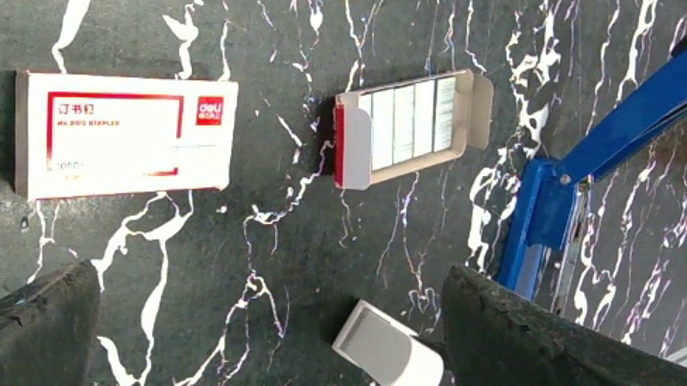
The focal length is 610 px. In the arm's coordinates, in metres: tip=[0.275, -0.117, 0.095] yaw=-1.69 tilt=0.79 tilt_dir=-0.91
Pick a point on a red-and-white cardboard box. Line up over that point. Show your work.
Red-and-white cardboard box: at (116, 135)
Going straight down, the gripper lands at: (150, 197)
Offset right in the image ~ -0.011 m
Offset up in the image ~ 0.022 m
Image right, in the arm's axes = (cos(yaw), sin(yaw)) = (cos(-1.69), sin(-1.69)) = (-0.119, -0.993)
Image up, in the arm's axes = (-sin(yaw), cos(yaw)) = (0.993, -0.119)
Move = offset right * image right + offset up * image up = -0.011 * (-0.119, -0.993) + 0.022 * (0.993, -0.119) = (0.023, 0.008) m
Target = tip + move = (0.275, -0.117) + (0.023, 0.008) = (0.298, -0.109) m
Distance to move = sqrt(0.023**2 + 0.008**2) = 0.024 m
Lined up already (within 0.02 m)? 0.024 >= 0.02, so no
